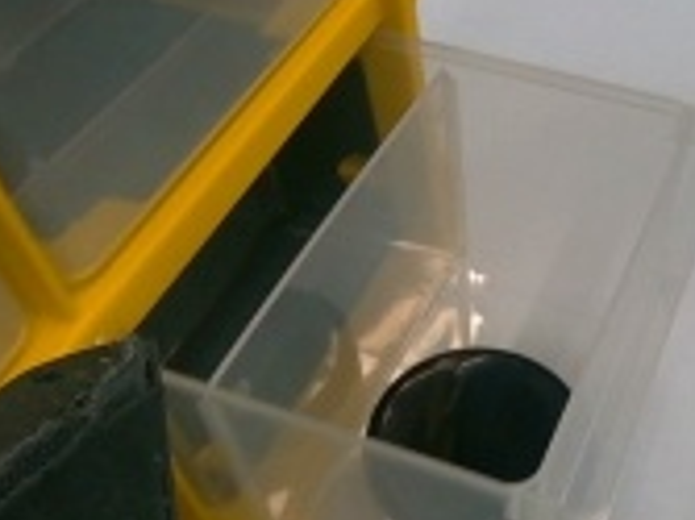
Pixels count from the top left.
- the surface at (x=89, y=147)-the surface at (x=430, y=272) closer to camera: The surface at (x=89, y=147).
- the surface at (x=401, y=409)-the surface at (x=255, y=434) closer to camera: The surface at (x=255, y=434).
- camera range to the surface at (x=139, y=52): 186 millimeters.
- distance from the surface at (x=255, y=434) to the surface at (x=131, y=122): 64 millimeters.
